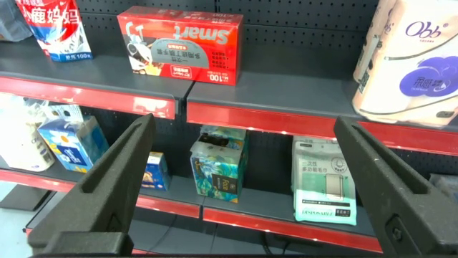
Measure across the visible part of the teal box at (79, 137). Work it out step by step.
Real size ~ 16.0 cm
Edges: (55, 155), (98, 124)
Size in the image = sqrt((98 - 55)**2 + (155 - 124)**2) = 53 px
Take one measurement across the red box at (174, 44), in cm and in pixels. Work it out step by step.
Real size ~ 23.0 cm
Edges: (125, 40), (240, 50)
Size in the image = sqrt((240 - 125)**2 + (50 - 40)**2) = 115 px
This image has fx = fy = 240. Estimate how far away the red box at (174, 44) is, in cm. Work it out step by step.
Distance = focal length * real size / size in the image = 240 * 23.0 / 115 = 48.0 cm
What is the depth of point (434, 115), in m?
0.387
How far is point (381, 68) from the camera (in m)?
0.363
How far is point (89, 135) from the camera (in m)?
0.692
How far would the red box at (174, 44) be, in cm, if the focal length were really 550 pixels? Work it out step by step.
Distance = focal length * real size / size in the image = 550 * 23.0 / 115 = 110.0 cm
